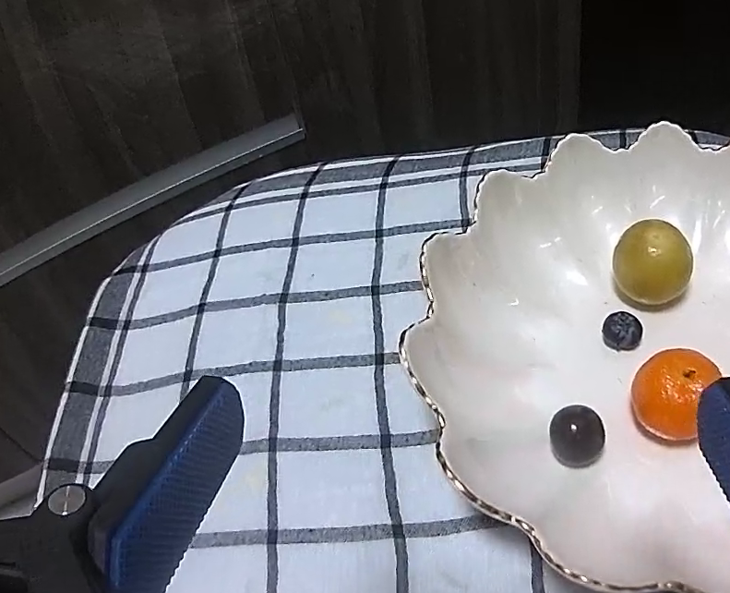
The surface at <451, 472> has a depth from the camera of 20.4 centimetres.
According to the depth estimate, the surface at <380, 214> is 41.8 centimetres from the camera.
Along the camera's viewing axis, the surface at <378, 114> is 69.9 centimetres out.
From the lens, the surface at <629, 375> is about 28.0 centimetres away.
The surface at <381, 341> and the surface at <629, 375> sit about 14.5 centimetres from each other.
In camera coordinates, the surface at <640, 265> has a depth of 28.6 centimetres.
